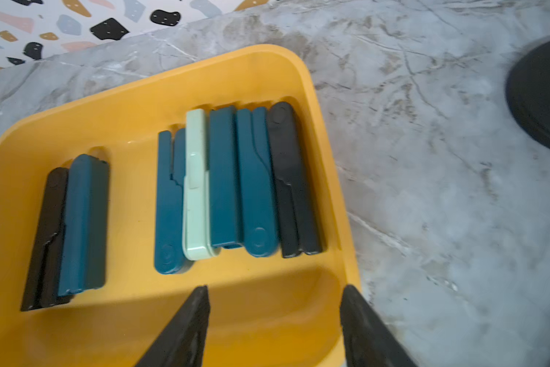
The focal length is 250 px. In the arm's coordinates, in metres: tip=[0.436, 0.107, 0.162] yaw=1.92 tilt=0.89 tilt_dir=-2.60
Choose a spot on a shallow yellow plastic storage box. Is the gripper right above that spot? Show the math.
Shallow yellow plastic storage box: pixel (274, 334)
Where the gripper would land: (312, 284)
Error right in the image ≈ -0.032 m
Error up in the image ≈ -0.034 m
Image right, in the arm's axes = (cos(yaw), sin(yaw)) = (cos(1.92), sin(1.92)) = (-0.342, 0.940)
Image up, in the arm's axes = (-sin(yaw), cos(yaw)) = (-0.940, -0.342)
Move = error right × image right + error up × image up = -0.032 × (-0.342, 0.940) + (-0.034) × (-0.940, -0.342) = (0.043, -0.018) m
Goal = tip + move = (0.436, 0.107) + (0.043, -0.018) = (0.479, 0.089) m
Distance to move = √(0.043² + (-0.018)²) = 0.047 m
Lined up (within 0.02 m)? 0.047 ≥ 0.02, so no
